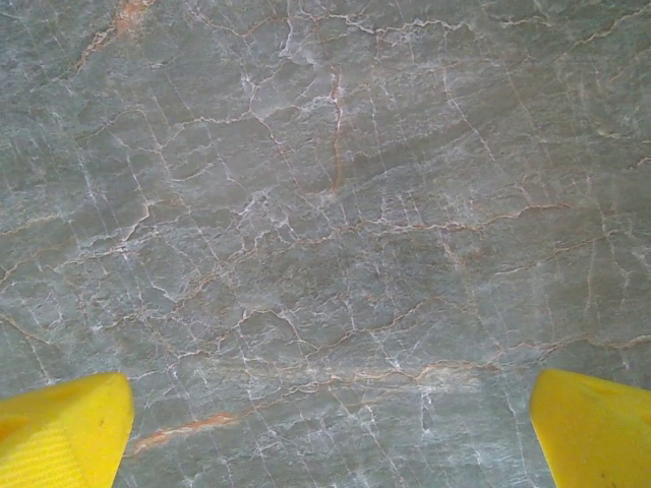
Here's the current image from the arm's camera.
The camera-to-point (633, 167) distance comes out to 133 mm.
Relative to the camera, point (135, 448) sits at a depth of 182 mm.
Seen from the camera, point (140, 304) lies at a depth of 169 mm.
